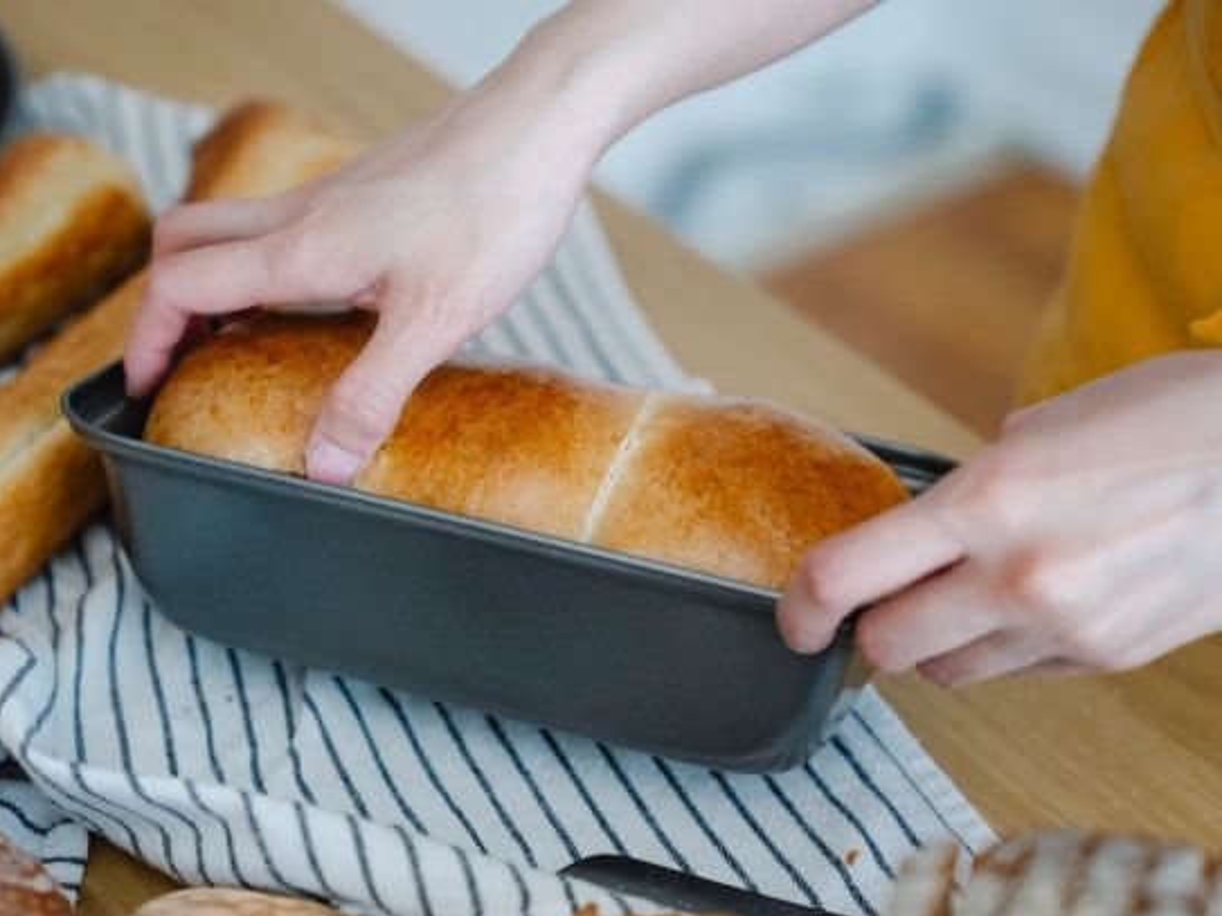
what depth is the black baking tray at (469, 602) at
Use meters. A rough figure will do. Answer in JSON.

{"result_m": 0.83}

